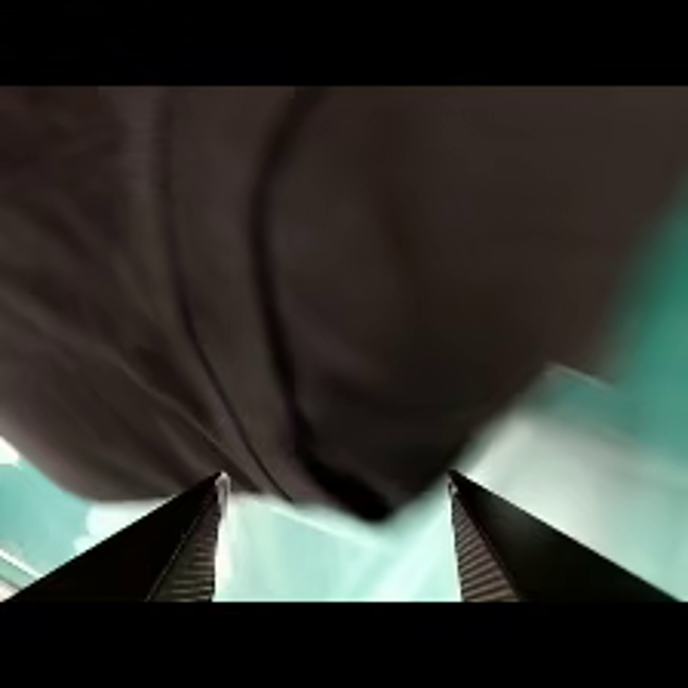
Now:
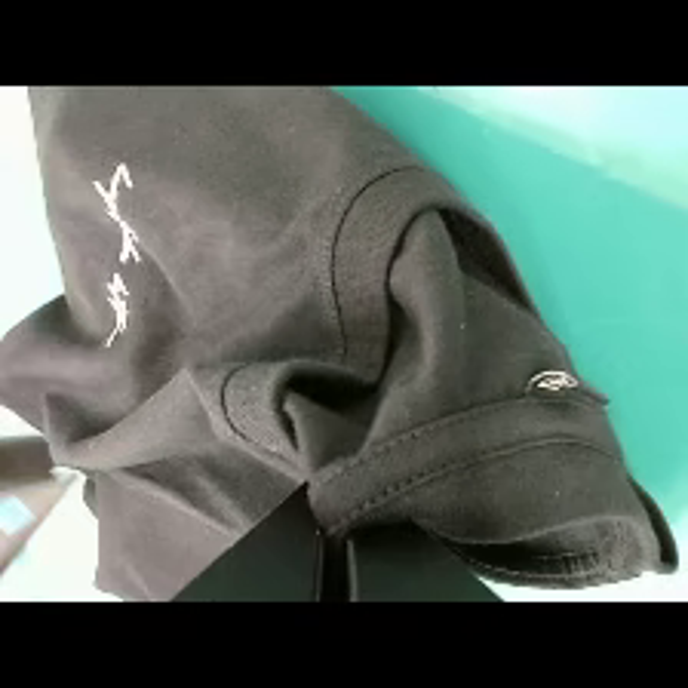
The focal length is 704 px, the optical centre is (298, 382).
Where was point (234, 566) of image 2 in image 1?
on the gripper
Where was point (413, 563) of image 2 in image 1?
on the gripper
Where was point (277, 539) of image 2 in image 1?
on the gripper
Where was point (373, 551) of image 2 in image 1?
on the gripper
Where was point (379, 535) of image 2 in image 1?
on the gripper
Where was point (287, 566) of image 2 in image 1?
on the gripper
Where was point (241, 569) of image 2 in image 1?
on the gripper
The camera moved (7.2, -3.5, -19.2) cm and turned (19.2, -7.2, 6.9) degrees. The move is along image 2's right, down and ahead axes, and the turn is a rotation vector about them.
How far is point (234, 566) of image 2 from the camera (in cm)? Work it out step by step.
In image 1: it moves with the camera, so can't triangulate
Depth ≈ 11.4 cm
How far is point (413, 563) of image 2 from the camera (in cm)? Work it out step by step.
In image 1: it moves with the camera, so can't triangulate
Depth ≈ 11.5 cm
